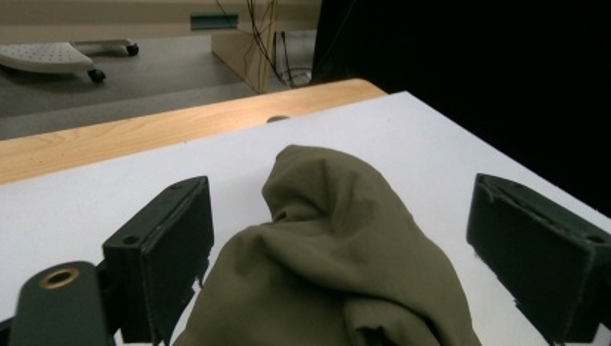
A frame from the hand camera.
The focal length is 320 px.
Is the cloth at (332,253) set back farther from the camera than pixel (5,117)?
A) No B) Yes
A)
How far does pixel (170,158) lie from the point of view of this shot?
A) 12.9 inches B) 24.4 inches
A)
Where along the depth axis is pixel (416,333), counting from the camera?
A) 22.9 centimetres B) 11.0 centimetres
B)
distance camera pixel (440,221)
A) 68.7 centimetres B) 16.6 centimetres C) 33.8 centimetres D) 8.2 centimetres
C)
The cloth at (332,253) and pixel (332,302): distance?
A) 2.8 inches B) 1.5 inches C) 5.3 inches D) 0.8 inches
D)
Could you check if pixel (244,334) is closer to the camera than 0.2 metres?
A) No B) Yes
B)
